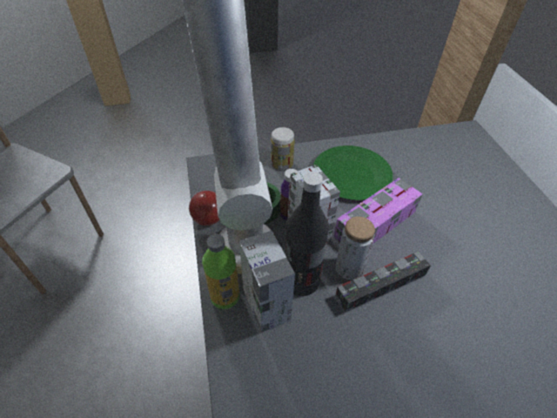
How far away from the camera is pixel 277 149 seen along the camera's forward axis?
39.88 inches

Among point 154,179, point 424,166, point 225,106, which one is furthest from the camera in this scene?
point 154,179

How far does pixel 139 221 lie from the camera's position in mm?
2147

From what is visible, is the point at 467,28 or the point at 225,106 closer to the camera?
the point at 225,106

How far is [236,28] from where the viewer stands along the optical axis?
49.2 cm

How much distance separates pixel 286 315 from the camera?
75.3 centimetres

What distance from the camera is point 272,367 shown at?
71.7cm

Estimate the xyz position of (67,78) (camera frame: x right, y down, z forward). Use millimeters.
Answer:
(-1606, -990, 2998)

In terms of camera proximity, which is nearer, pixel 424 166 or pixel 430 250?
pixel 430 250

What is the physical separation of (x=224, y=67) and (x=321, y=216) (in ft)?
0.947

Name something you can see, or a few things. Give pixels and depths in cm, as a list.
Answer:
- plate (355,171): 106.7 cm
- bottle (307,237): 67.3 cm

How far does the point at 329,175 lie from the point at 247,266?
45.5cm

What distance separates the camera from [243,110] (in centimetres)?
57.8

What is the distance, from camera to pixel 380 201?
2.982ft

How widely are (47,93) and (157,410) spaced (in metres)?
2.456

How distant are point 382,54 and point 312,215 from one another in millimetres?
3229

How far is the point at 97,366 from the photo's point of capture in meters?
1.628

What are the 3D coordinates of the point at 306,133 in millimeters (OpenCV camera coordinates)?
(193, -513, 2687)
